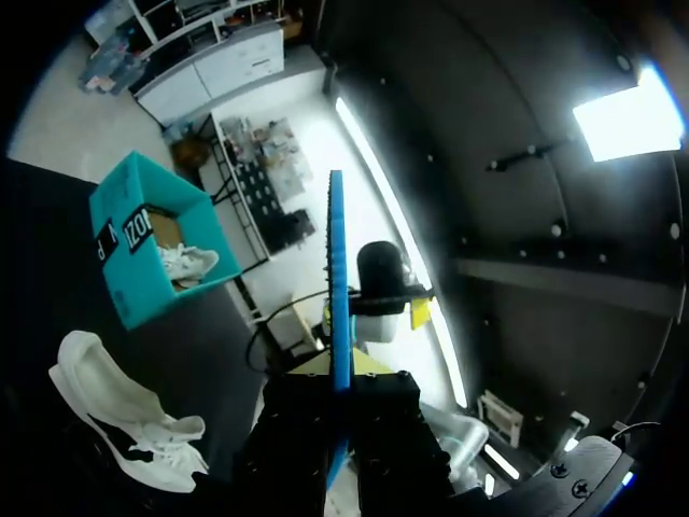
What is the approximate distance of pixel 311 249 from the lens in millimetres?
3104

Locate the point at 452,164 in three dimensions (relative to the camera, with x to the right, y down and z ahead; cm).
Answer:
(139.3, -132.3, 254.3)

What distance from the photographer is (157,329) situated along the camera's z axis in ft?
1.130

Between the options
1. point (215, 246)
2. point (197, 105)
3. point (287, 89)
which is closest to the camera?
point (215, 246)

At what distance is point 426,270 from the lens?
290.0 cm

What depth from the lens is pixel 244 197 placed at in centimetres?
253.6

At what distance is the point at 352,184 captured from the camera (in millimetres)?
3228

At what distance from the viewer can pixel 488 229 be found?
249.9cm

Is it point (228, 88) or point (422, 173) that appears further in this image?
point (422, 173)

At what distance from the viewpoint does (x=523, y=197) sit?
1.753 m

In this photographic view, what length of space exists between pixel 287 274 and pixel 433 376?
124.93 inches

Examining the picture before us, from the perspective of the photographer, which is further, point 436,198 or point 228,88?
point 436,198

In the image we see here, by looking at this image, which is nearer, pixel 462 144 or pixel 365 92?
pixel 462 144

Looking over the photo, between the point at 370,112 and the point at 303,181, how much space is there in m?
1.498

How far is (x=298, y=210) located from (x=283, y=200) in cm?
23.0

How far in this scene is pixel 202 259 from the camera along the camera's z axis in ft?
1.788

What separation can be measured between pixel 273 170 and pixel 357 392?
3035 mm

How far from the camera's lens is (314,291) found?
3.146 meters

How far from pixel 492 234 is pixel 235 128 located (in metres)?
3.869

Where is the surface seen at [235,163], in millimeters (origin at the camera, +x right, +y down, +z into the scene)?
(-1484, -1360, 2558)

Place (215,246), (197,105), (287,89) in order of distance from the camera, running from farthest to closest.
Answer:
(287,89), (197,105), (215,246)

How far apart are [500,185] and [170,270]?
2.794m

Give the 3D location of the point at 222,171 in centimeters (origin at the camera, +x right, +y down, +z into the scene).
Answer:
(-186.1, -140.0, 284.1)
